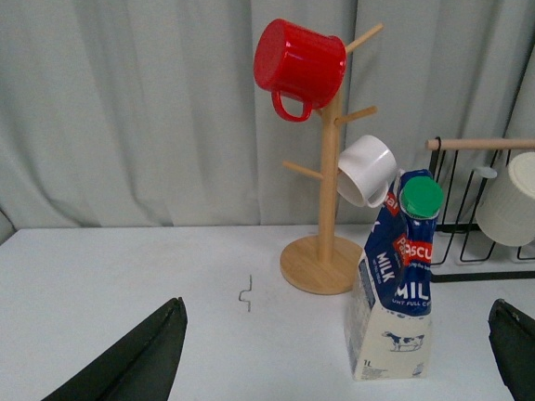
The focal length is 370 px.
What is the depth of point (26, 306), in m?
0.459
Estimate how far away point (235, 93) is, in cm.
47.8
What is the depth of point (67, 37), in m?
0.427
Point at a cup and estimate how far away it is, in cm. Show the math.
Pixel: (300, 64)
Opposite edges: (282, 117), (310, 31)
Span in pixels = √((310 − 282)² + (117 − 31)²) = 90 px
Real span ≈ 8.1 cm
Distance from the camera = focal length × real span ÷ span in pixels = 370 × 8.1 ÷ 90 = 33.3 cm
